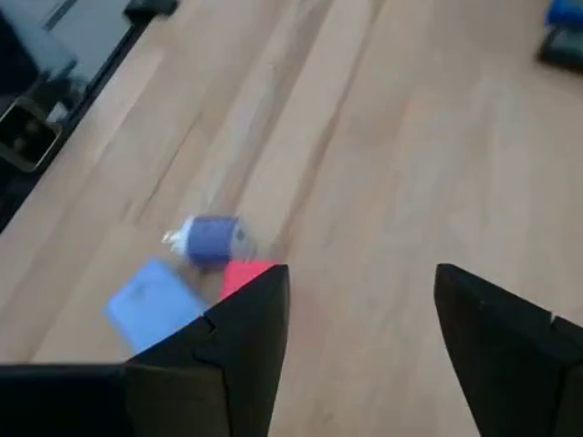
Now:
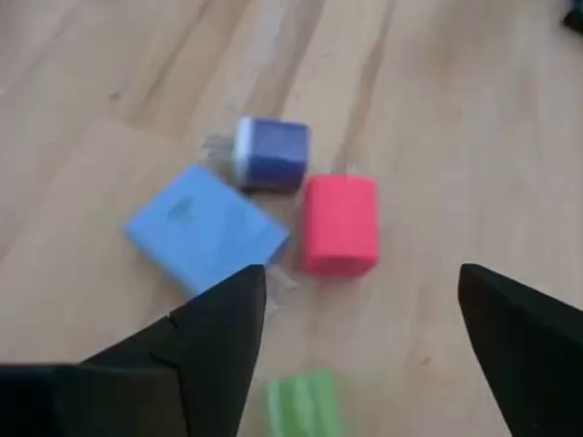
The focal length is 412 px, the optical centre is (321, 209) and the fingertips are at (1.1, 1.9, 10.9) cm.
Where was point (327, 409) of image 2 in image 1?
out of view
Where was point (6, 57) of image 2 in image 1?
[68, 187]
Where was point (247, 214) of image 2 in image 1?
[179, 294]
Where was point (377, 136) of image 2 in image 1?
[317, 211]
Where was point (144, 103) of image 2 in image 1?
[145, 207]
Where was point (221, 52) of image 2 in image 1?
[203, 156]
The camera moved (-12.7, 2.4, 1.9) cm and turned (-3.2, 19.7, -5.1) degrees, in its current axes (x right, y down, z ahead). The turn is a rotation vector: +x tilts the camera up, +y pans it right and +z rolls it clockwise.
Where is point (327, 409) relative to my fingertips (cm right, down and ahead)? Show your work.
In image 1: out of view, so can't triangulate
Estimated depth ≈ 15.2 cm
Right of the camera = (x − centre x) × depth / focal length = (327 − 321) × 15.2 / 412 = 0.2 cm
Down from the camera = (y − centre y) × depth / focal length = (409 − 209) × 15.2 / 412 = 7.4 cm
Offset = (right, down, depth) − fingertips = (0.2, 7.4, 15.2) − (1.1, 1.9, 10.9) = (-0.9, 5.5, 4.3) cm
Is that point where the fingertips would close? no
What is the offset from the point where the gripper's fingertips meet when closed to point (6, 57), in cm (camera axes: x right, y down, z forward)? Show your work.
In image 1: (68, 187)
Lens distortion: small
Corrected for the turn = (68, 187) rotated by (3.2, -19.7, 5.1) degrees = (-190, 113)
Parallax in x = -190 − 6 = -196 px
Pixels from centre = -190 − 321 = -511 px
Depth = (focal length × move right − pixels from centre × move ahead) / parallax = (412 × (-12.7) − (-511) × 1.9) / (-196) = (-5232.4 − (-970.9)) / (-196) = -4261.5 / (-196) = 21.7 cm
Right of the camera ≈ -16.8 cm
Down from the camera ≈ -8.1 cm
Offset = (right, down, depth) − fingertips = (-16.8, -8.1, 21.7) − (1.1, 1.9, 10.9) = (-17.9, -10.0, 10.8) cm
Is that point where the fingertips would close? no
